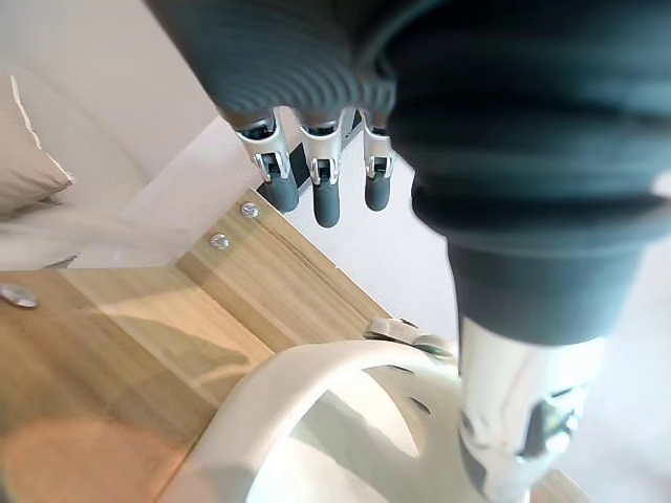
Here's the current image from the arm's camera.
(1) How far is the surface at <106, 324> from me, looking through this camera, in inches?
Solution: 4.5 inches
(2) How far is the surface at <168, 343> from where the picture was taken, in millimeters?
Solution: 132 millimeters
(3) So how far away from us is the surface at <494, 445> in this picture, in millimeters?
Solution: 70 millimeters
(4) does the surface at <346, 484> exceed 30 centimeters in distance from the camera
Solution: No
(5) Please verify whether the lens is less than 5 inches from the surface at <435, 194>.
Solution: Yes
